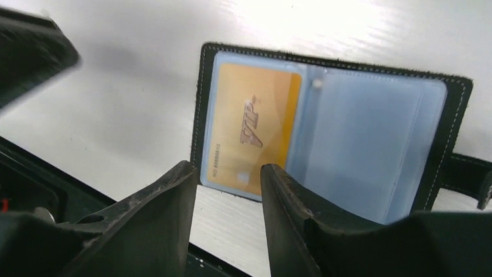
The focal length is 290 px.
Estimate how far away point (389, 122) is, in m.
0.162
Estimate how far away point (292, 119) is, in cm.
18.3
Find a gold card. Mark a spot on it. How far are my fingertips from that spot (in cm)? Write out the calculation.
Where the fingertips would meet: pixel (227, 169), depth ~ 14.9 cm
Gold card: pixel (256, 97), depth ~ 19.0 cm
Forward = object depth - fingertip depth = 19.0 - 14.9 = 4.1 cm
Right of the fingertips ~ 1.9 cm
Down from the fingertips ~ -4.3 cm
Straight-line distance = sqrt(forward**2 + right**2 + down**2) = sqrt(4.1**2 + 1.9**2 + (-4.3)**2) = 6.2 cm
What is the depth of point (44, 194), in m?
0.278
